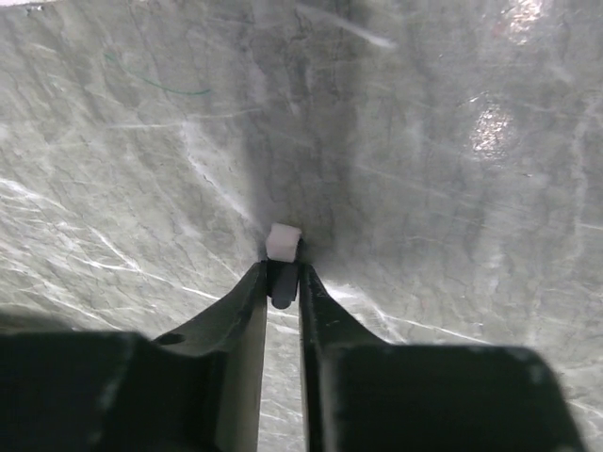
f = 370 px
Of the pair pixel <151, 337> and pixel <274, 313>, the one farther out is pixel <151, 337>.
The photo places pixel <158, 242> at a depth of 6.1 inches.
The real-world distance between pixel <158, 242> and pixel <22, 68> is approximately 2.9 inches.
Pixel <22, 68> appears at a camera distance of 4.3 inches.
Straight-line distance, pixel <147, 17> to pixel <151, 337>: 7.1 inches.
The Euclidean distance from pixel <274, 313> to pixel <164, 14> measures 5.1 inches.
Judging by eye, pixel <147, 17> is 3.6 inches from the camera.
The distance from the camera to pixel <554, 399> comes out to 1.3 inches.
